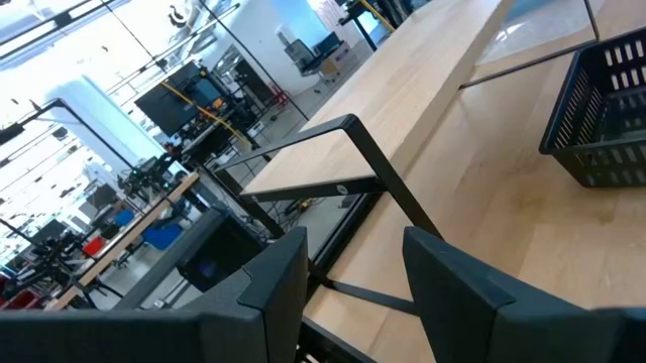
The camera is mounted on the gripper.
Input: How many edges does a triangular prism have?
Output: Nine edges
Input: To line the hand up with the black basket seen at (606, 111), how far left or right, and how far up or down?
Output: right by 25.5 centimetres; up by 1.6 centimetres
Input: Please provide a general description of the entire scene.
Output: The photo shows a tilted view of an indoor workspace, with light wooden surfaces and a black metal frame in the foreground. A black plastic container rests on the wood at the right, and two dark gripper fingers extend from the bottom edge. The background contains cluttered workbenches, monitors and assorted equipment in a brightly lit room.
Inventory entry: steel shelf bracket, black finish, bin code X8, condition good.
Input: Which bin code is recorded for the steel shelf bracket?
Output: Bin code X8
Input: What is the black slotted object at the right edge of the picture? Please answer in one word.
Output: Basket
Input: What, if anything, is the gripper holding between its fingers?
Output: The gripper is not holding anything between its fingers.
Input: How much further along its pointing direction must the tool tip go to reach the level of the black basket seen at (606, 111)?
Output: about 21.7 centimetres
